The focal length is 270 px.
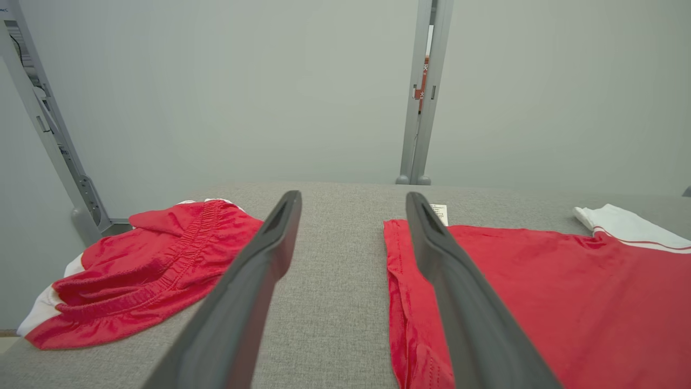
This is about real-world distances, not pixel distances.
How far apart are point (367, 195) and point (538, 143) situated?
623 millimetres

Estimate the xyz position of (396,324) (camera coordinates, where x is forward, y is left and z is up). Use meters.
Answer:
(0.221, -0.044, -0.117)

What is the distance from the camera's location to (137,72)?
661 mm

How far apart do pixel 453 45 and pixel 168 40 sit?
0.70 m

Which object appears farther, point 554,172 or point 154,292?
point 554,172

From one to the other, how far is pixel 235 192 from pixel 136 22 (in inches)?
21.31

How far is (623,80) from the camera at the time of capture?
66.1 cm

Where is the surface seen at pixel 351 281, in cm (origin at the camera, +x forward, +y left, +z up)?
(26.5, -0.6, -9.6)

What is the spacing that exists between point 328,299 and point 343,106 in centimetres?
56.2

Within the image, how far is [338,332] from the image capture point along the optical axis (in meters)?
0.22

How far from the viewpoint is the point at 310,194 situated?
43.0cm

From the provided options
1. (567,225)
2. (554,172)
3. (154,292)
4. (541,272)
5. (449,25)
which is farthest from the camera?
(554,172)

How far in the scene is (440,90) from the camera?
689mm

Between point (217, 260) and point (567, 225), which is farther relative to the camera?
point (567, 225)

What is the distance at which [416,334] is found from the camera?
0.20m

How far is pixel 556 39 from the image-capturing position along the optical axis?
0.62 meters

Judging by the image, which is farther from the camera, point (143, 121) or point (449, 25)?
point (143, 121)

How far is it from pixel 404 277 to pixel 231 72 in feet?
2.15

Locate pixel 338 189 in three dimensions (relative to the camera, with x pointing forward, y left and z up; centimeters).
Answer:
(45.1, 1.1, -0.6)

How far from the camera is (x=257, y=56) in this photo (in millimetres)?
652

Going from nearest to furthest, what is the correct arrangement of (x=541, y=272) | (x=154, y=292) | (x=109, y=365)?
(x=109, y=365)
(x=154, y=292)
(x=541, y=272)

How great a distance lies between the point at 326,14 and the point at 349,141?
0.32m

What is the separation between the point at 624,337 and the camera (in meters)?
0.21
